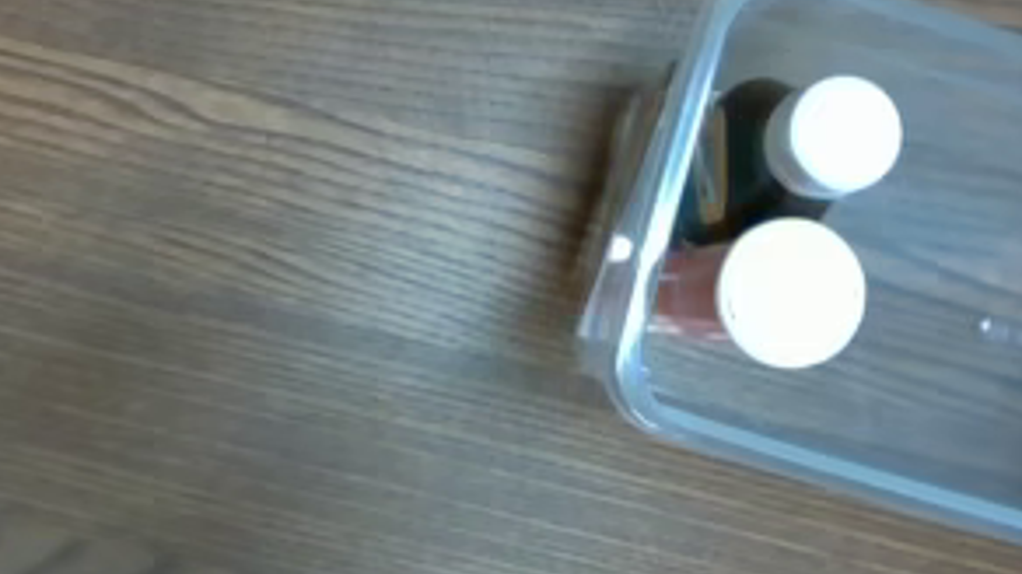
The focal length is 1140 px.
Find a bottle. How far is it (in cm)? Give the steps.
Pixel: (792, 145)
Edge pixels: (694, 164), (897, 155)
Span in pixels = sqrt((897 - 694)^2 + (164 - 155)^2) = 203 px
True span ≈ 5.6 cm
Distance = focal length * true span / span in pixels = 1140 * 5.6 / 203 = 31.4 cm
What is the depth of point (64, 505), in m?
0.388
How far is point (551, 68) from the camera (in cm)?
40.5
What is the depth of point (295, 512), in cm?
39.4
